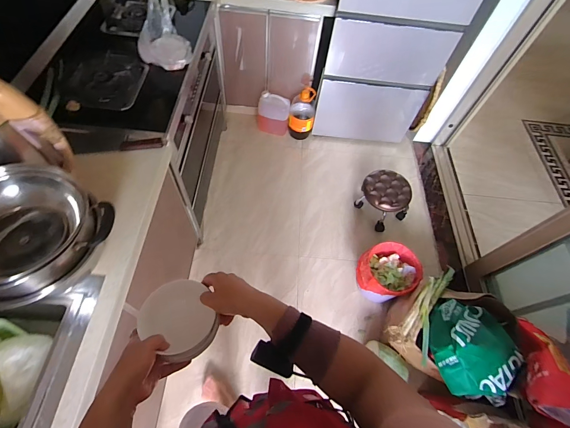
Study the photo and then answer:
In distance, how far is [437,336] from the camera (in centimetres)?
104.0

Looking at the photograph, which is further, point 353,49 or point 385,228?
point 353,49

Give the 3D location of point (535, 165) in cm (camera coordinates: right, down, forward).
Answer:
(164.6, -31.7, 195.0)

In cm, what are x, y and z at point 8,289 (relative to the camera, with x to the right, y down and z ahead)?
(-51.4, 14.0, 55.2)

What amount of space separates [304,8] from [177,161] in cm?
99.9

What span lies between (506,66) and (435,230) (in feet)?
2.879

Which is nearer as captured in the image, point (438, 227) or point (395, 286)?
point (395, 286)

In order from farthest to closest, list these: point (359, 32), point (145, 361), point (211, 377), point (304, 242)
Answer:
point (359, 32) → point (304, 242) → point (211, 377) → point (145, 361)

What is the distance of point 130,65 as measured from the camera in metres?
1.021

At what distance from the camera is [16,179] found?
580 millimetres

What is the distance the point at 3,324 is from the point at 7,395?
17.1 cm

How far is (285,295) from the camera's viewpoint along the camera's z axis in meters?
1.459

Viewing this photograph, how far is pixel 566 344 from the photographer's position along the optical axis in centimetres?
117.5

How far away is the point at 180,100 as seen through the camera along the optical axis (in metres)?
1.034

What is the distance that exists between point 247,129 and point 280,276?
3.495 feet

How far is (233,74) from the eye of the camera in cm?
177.5

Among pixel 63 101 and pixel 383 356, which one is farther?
pixel 383 356

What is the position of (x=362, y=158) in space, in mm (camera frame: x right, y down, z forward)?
(510, -365, 1946)

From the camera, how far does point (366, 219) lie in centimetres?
169.1

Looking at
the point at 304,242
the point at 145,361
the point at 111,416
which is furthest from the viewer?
the point at 304,242

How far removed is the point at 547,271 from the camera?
46.03 inches

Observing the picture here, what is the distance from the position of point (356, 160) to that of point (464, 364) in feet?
4.222

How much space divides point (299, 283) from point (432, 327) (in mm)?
625
